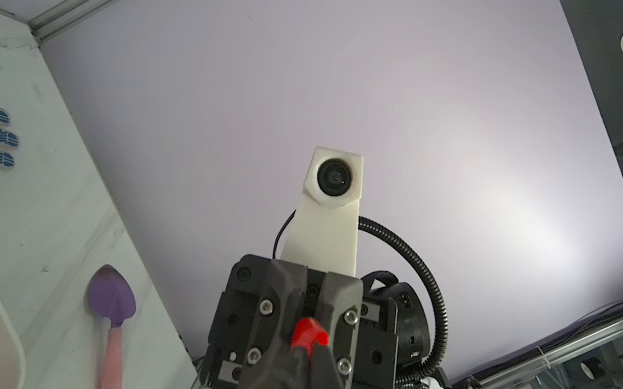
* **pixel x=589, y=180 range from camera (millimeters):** 674
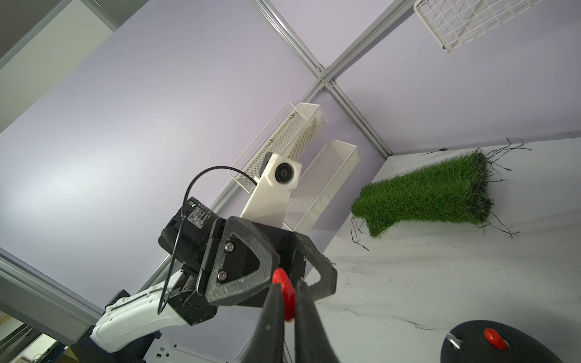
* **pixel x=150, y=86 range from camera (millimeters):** 632
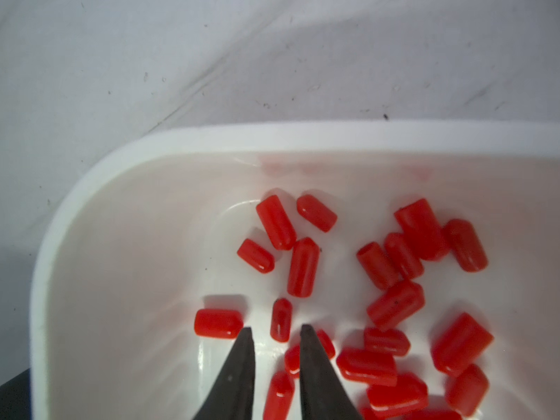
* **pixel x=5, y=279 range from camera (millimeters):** 152
